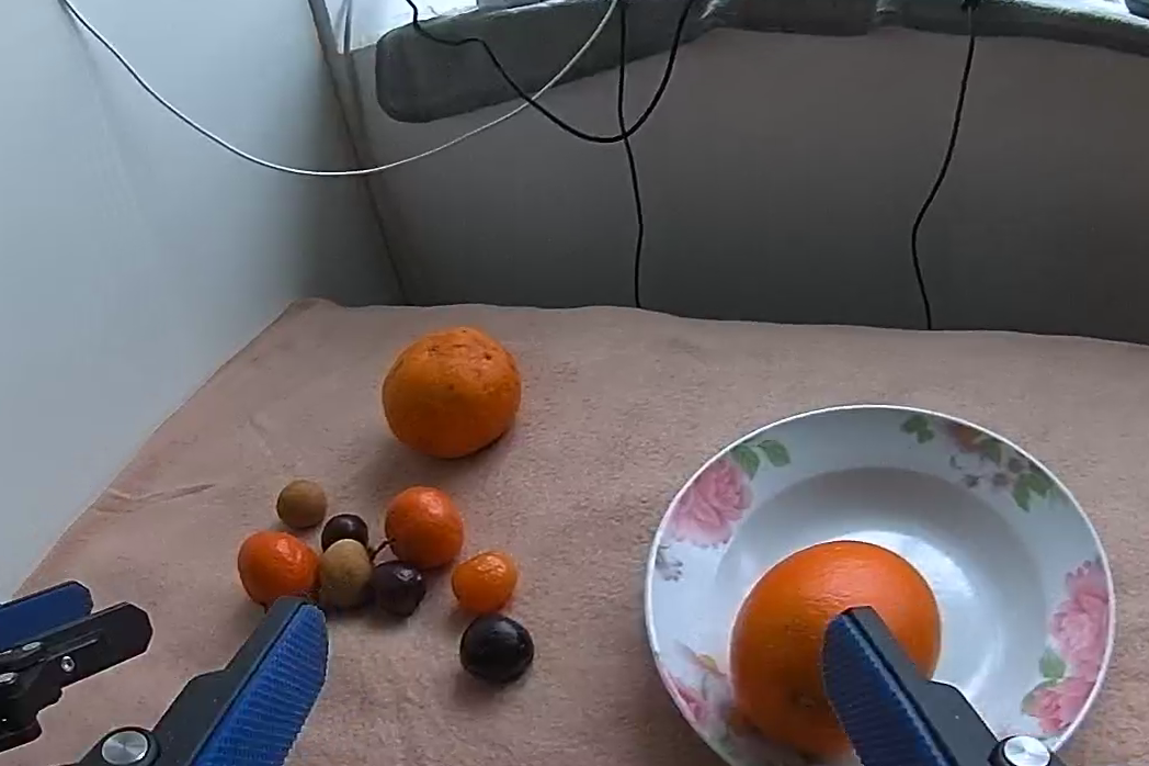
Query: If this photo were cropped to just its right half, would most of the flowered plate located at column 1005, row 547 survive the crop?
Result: yes
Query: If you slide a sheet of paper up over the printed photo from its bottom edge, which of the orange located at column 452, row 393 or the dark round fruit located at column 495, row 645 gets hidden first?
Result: the dark round fruit
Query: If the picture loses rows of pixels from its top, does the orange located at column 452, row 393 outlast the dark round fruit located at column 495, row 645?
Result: no
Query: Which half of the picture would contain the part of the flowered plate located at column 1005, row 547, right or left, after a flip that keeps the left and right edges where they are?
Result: right
